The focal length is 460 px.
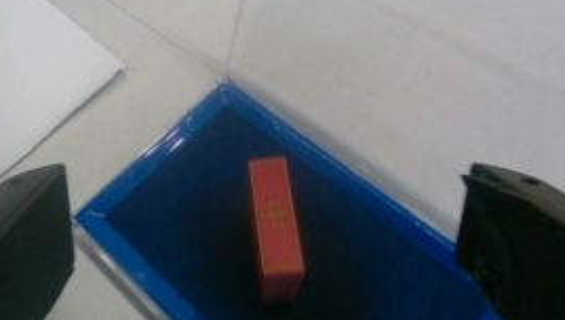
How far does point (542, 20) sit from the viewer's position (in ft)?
0.758

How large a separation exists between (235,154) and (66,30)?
0.121 meters

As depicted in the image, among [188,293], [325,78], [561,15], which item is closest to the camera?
[188,293]

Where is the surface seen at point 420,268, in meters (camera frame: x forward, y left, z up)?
(0.158, -0.045, -0.036)

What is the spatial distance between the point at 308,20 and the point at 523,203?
0.543 ft

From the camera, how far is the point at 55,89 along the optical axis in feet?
0.670

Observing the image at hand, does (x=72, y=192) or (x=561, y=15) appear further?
(x=561, y=15)

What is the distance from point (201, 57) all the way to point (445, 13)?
0.120m

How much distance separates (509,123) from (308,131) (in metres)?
0.083

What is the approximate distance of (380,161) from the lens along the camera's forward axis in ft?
0.634

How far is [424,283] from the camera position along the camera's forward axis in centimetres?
15.6

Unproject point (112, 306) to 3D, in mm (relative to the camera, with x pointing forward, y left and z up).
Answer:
(161, 62, -54)

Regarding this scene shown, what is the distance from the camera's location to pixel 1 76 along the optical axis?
8.16 inches

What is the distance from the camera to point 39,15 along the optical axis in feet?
0.742

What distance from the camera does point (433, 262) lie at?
0.159 m

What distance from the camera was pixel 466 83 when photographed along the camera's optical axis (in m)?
0.213

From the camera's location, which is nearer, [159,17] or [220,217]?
[220,217]

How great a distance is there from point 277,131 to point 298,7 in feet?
0.278

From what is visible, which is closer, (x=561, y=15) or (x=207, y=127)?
(x=207, y=127)

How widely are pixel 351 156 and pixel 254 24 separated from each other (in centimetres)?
8.5

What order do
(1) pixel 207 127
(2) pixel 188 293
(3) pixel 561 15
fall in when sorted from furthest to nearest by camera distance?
(3) pixel 561 15 > (1) pixel 207 127 > (2) pixel 188 293

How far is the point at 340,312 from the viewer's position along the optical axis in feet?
0.491

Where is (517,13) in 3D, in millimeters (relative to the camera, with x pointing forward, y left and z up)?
(233, -110, 70)
